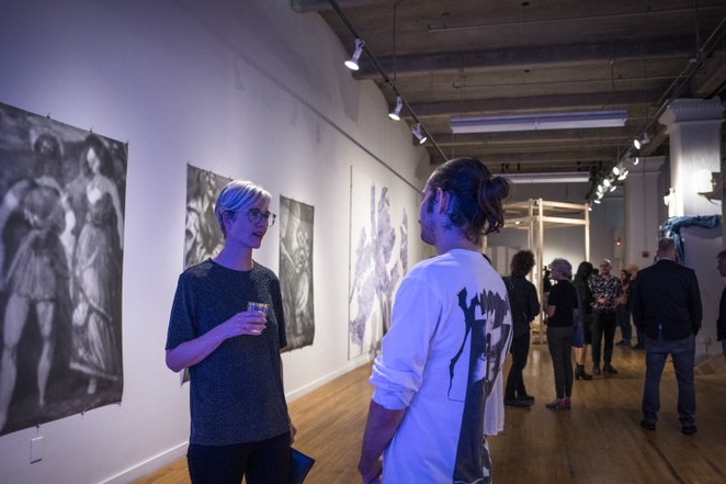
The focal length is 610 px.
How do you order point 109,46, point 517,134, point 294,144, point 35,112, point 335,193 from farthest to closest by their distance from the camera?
point 517,134 > point 335,193 > point 294,144 > point 109,46 > point 35,112

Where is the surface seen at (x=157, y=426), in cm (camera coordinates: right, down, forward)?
(-149, 134, 442)

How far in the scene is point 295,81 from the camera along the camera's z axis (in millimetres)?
7049

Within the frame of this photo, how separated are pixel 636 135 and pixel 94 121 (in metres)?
10.3

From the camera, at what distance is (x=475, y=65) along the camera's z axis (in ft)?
30.3

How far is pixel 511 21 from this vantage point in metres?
8.12

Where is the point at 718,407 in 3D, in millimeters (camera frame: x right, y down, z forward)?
(4050, 1886, 7009)

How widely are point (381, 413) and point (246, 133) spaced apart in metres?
4.89

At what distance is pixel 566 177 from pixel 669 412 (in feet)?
33.0

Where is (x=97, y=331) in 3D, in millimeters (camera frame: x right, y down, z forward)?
(-1636, 553, 3742)

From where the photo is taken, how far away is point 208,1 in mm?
5134

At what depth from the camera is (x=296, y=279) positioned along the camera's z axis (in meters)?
6.93

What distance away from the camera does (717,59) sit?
9.23 m

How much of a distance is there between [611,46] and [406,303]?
886 centimetres

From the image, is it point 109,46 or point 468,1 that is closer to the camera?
point 109,46

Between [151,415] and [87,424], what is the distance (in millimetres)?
721

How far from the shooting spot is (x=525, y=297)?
21.4ft

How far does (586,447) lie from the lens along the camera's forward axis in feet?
17.1

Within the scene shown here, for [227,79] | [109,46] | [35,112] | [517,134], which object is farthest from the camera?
[517,134]

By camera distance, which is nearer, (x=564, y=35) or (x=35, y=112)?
(x=35, y=112)

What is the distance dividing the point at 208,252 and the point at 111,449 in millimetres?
1792

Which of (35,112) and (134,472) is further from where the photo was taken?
(134,472)

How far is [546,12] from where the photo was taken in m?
7.94
